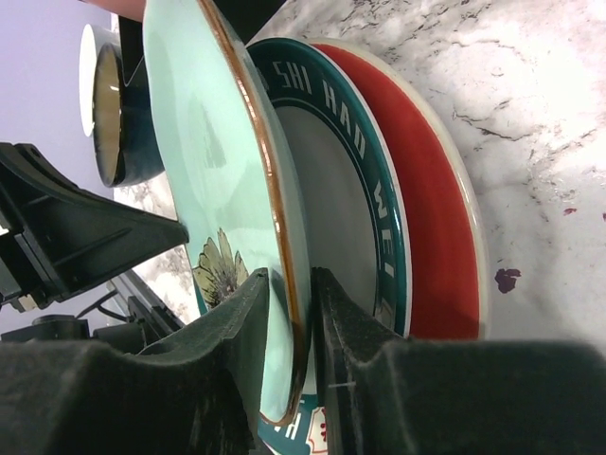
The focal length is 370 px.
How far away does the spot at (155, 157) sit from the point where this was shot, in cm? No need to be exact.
32 cm.
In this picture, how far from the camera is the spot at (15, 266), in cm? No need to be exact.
21 cm.
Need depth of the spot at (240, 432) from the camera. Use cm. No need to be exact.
9 cm.
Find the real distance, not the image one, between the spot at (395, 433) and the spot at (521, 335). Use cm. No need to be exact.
11 cm.
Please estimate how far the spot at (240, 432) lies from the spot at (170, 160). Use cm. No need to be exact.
18 cm.
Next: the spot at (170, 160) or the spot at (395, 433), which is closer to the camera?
The spot at (395, 433).
